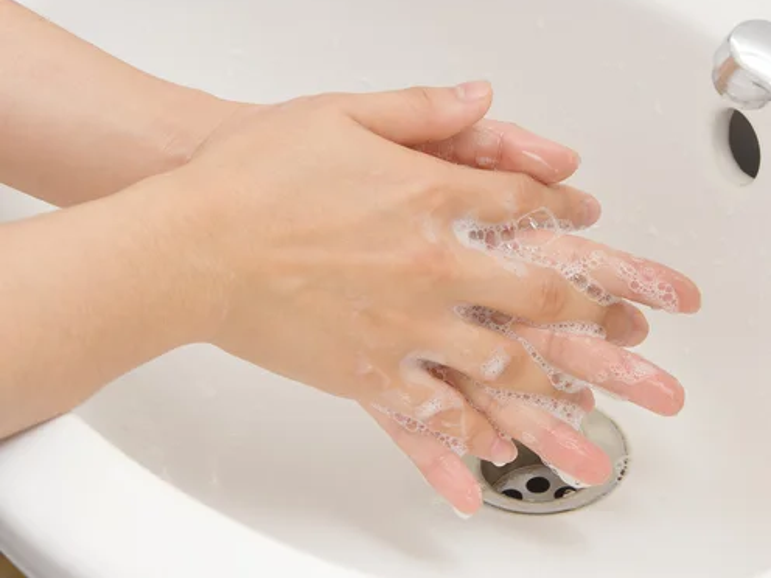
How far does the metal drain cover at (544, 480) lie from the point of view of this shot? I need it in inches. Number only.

26.2

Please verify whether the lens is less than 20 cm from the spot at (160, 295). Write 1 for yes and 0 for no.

0

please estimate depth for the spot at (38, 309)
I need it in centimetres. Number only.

48.5

